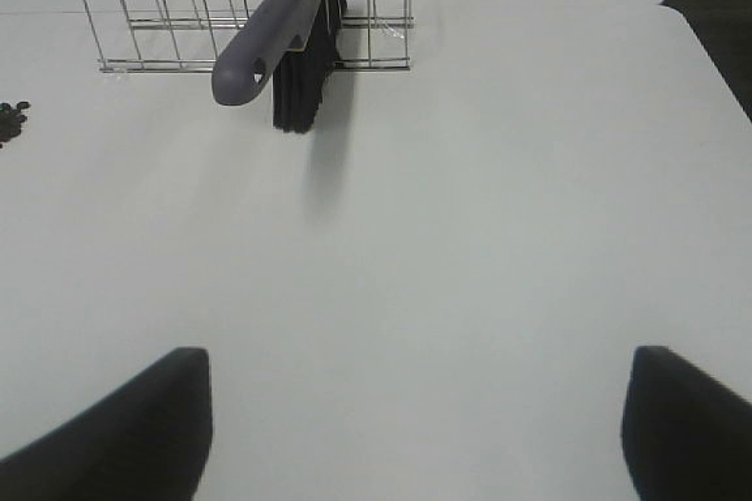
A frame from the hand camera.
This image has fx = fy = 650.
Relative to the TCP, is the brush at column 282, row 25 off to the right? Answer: no
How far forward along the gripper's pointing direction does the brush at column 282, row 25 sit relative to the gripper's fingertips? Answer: 35 centimeters
